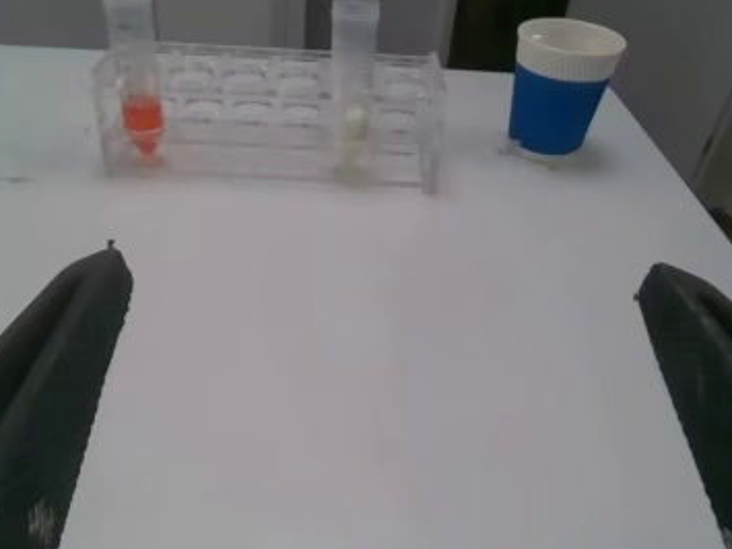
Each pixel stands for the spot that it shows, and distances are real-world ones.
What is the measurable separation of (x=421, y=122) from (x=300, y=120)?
8.5 centimetres

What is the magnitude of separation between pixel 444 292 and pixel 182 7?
109.3 centimetres

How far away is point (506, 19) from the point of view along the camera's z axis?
282.4 centimetres

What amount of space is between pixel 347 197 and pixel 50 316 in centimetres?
38.6

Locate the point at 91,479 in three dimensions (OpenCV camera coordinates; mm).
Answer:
(-118, 88, 277)

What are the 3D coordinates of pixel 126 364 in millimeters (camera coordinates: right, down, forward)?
(-121, 46, 331)

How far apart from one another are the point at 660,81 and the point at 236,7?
3.208 ft

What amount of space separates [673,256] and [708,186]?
1.421 m

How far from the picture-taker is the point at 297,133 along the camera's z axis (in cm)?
47.2

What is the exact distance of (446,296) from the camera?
396mm

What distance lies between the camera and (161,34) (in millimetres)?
1369

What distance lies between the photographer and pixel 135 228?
0.426 m

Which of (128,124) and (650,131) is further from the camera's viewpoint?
(650,131)

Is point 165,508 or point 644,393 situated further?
point 644,393

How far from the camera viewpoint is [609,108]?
629 mm

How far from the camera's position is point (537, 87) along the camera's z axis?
50.4 cm

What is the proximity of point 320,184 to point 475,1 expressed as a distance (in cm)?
267.9

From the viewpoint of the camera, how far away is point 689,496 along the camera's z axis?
0.298 m

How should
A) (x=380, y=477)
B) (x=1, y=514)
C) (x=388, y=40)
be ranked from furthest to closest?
(x=388, y=40) > (x=380, y=477) > (x=1, y=514)

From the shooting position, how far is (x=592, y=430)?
0.323m

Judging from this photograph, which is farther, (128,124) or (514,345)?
(128,124)

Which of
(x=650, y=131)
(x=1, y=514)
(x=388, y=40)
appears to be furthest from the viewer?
(x=650, y=131)

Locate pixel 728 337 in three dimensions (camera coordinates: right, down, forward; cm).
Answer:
(5.3, 0.9, 10.1)
